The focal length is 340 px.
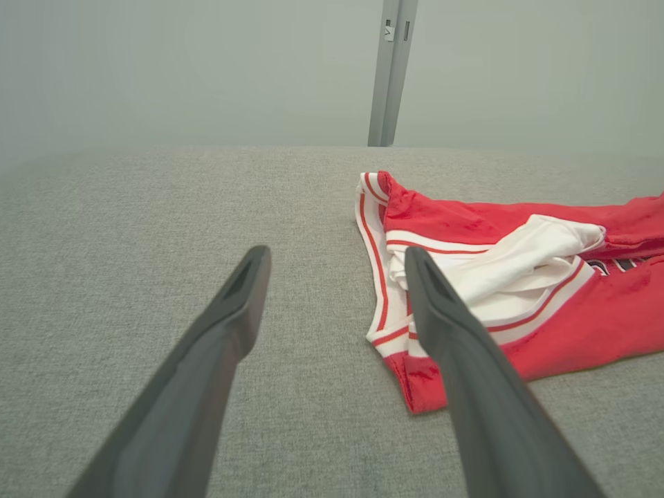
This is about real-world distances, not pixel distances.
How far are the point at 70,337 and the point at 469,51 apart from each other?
2.762 ft

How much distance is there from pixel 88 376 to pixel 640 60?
1166mm

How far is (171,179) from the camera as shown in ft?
1.164

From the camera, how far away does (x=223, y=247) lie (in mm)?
268

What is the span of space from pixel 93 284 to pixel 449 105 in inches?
31.31

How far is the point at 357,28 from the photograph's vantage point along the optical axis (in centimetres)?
65.2

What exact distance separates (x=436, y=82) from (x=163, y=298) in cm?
74.9

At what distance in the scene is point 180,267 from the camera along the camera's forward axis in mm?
249

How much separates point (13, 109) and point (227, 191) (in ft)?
2.306

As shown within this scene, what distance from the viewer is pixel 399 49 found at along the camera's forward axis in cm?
69.7

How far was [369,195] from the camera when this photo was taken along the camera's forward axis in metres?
0.280

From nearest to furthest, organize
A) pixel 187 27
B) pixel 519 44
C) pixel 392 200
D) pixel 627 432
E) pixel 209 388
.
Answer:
pixel 209 388 < pixel 627 432 < pixel 392 200 < pixel 187 27 < pixel 519 44

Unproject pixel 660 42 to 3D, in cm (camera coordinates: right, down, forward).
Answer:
(77.2, -48.4, 73.5)

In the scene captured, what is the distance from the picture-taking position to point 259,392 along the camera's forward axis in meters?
0.186

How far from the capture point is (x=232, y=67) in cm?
67.0

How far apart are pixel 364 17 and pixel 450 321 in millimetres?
739

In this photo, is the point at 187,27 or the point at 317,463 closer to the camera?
the point at 317,463

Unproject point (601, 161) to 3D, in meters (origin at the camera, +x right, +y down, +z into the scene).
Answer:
(0.392, -0.127, 0.478)

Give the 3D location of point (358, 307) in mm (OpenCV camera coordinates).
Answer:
(18, 39, 230)

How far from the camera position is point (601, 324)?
0.218 meters

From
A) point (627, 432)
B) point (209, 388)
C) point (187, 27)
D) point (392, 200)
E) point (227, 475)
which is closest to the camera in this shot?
point (209, 388)
